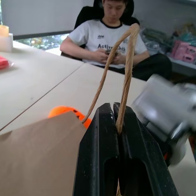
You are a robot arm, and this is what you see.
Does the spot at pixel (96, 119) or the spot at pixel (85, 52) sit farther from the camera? That's the spot at pixel (85, 52).
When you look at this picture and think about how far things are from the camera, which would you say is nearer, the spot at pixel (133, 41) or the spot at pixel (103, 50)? The spot at pixel (133, 41) is nearer.
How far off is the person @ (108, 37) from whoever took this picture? Looks like 43.9 in.
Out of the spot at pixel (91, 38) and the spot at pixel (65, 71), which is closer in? The spot at pixel (65, 71) is nearer the lens.
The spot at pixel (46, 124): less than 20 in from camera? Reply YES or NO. YES.
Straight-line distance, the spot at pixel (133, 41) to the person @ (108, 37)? About 44.2 in, straight-line.
